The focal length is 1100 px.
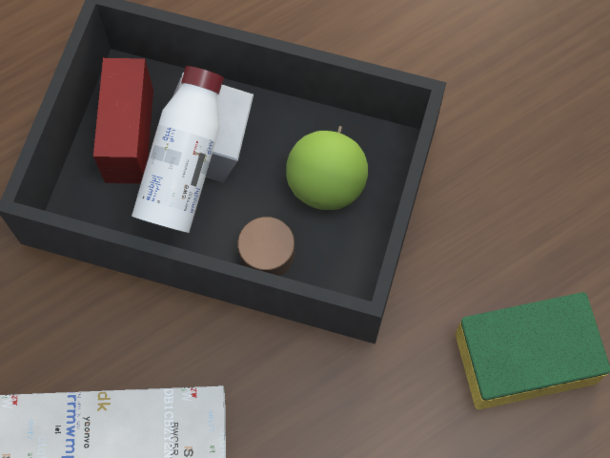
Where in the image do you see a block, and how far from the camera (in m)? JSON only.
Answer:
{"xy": [123, 120], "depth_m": 0.876}

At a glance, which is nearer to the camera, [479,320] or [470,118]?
[479,320]

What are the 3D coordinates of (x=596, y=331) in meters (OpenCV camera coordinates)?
(0.220, 0.077, 0.830)

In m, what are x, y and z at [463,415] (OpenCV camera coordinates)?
(0.122, 0.144, 0.848)

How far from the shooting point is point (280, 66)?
90.0cm

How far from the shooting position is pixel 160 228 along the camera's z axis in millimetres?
901

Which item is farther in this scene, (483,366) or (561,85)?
(561,85)

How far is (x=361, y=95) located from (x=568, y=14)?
214mm

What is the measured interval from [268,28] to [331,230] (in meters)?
0.199

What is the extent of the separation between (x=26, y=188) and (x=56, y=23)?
0.636ft

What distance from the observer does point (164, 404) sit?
83.5 cm

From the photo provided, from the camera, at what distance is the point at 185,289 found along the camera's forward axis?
882mm

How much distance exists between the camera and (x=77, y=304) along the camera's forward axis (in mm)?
881

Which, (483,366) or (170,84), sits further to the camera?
(170,84)

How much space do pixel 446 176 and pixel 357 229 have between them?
89mm

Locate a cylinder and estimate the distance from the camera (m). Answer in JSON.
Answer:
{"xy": [267, 245], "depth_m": 0.869}

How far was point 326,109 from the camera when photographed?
93.9 centimetres

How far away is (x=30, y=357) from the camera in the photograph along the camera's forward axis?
2.841 feet

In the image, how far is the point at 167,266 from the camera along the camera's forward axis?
0.837m
